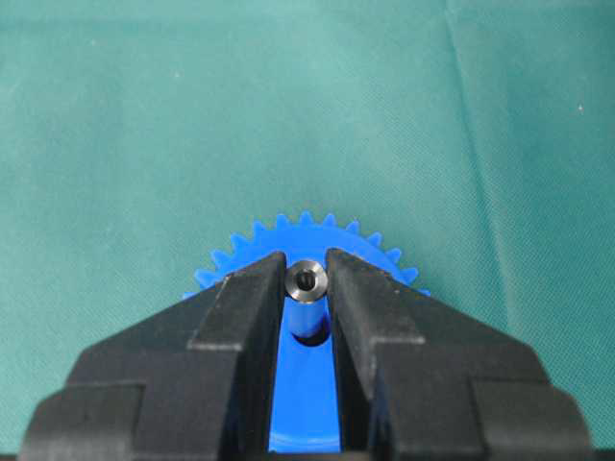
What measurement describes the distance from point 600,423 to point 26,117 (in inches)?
10.19

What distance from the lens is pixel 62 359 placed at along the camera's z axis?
23.4cm

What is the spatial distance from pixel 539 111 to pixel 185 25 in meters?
0.156

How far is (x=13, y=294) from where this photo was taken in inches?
9.56

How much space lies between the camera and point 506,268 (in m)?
0.249

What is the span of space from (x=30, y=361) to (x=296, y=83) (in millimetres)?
153

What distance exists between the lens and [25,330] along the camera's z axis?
0.239m

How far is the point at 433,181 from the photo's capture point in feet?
0.845

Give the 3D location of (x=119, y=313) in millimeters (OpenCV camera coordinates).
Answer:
(-70, 28, 238)

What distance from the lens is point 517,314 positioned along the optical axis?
0.799 ft

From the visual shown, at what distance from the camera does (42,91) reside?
264 mm

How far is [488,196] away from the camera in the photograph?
0.257 metres

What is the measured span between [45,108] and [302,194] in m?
0.115

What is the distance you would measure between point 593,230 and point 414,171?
77mm

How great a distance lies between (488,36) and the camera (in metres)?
0.274

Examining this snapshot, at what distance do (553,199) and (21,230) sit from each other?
0.217 metres

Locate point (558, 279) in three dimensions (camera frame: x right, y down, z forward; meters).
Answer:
(0.102, 0.016, 0.249)

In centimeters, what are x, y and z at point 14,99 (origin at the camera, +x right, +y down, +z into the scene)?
(-12.2, -5.9, 26.4)
